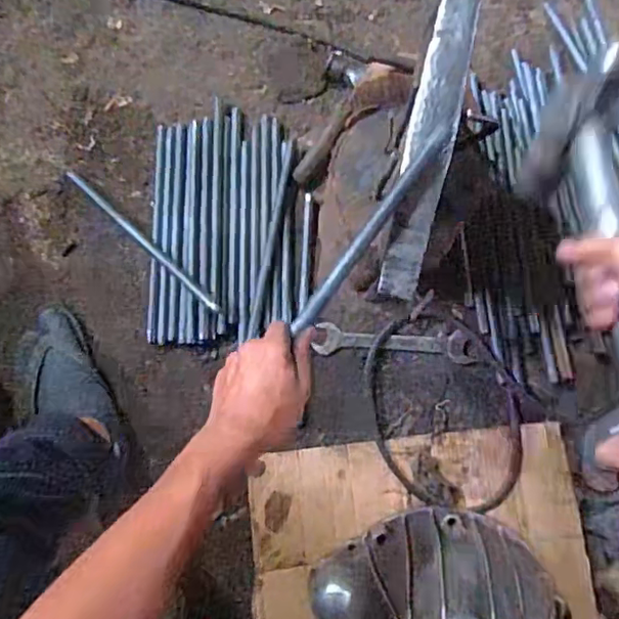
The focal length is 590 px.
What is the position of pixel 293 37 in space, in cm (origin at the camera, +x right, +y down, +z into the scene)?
(-2.6, -44.0, 92.7)

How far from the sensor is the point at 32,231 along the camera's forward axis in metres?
0.896

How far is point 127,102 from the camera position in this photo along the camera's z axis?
92.6cm

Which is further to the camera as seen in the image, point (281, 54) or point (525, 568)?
point (281, 54)

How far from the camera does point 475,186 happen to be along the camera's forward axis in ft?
2.767

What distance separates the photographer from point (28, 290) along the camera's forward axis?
876 millimetres

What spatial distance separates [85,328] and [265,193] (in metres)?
0.325

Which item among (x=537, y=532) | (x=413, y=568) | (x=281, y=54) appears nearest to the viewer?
(x=413, y=568)

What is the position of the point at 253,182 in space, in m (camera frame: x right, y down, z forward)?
(-0.085, -0.194, 0.892)

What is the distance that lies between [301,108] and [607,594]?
2.692 feet

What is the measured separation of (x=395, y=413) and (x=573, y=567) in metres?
0.301

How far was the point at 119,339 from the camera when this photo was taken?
859mm

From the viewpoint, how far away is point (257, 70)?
926 millimetres

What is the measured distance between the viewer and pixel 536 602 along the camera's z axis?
72.3 cm

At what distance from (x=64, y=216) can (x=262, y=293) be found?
0.327 meters

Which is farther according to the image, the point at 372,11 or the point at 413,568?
the point at 372,11

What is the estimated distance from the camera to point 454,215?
2.780ft

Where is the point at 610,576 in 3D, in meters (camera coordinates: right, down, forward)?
(0.405, 0.357, 0.808)

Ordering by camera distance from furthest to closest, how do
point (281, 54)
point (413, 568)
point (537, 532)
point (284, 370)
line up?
point (281, 54)
point (537, 532)
point (413, 568)
point (284, 370)

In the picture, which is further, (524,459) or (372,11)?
(372,11)

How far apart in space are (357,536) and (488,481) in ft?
0.643

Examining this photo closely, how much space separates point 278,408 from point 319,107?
58.9 centimetres

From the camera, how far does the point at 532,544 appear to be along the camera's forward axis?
81.3cm
